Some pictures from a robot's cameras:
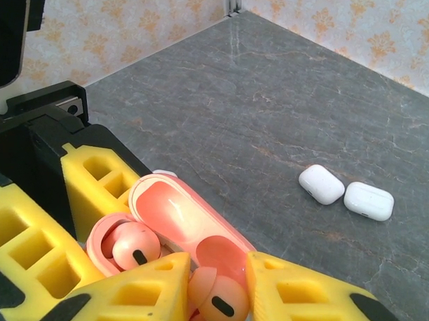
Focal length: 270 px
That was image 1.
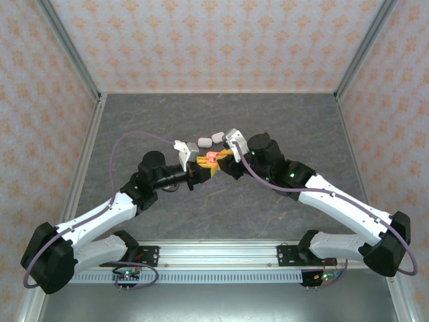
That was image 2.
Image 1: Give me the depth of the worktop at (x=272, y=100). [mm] Looks like 514mm.
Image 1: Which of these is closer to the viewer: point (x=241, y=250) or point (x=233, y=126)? Point (x=241, y=250) is nearer the lens.
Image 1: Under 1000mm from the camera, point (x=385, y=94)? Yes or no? Yes.
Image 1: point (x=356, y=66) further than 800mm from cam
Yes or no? No.
